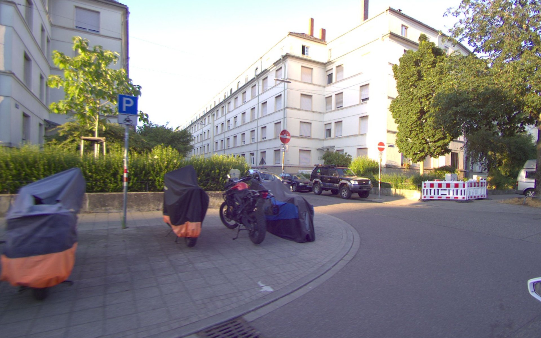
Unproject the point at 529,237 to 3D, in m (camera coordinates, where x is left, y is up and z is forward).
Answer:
(-6.11, -1.53, 6.62)

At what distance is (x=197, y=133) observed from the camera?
6860 cm

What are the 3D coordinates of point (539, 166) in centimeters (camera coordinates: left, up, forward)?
(-1440, 21, 1497)

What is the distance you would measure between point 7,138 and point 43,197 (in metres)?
12.5

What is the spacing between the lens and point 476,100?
46.7 feet

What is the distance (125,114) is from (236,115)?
38156 mm

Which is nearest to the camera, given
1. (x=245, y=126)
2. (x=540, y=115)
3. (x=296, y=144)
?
(x=540, y=115)

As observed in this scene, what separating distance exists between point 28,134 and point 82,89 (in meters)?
9.96

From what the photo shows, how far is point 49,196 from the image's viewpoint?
3.70 metres

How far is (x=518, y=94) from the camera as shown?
48.4 feet

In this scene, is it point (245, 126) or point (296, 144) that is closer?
point (296, 144)

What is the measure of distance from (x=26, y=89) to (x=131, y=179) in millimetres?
11705

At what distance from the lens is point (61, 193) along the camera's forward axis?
375cm

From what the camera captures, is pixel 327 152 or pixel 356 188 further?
pixel 327 152

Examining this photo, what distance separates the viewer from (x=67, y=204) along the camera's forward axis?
3.85m

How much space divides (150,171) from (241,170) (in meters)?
3.23

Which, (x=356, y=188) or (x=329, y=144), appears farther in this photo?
(x=329, y=144)

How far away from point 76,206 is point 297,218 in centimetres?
388

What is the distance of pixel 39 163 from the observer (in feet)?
24.7

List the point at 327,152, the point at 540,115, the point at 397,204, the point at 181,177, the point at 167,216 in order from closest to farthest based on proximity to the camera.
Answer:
the point at 167,216
the point at 181,177
the point at 397,204
the point at 540,115
the point at 327,152

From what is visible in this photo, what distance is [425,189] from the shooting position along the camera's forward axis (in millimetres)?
16012

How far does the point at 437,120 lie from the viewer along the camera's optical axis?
15026 mm

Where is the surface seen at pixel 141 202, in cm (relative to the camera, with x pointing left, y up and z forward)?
(413, -95, 873)
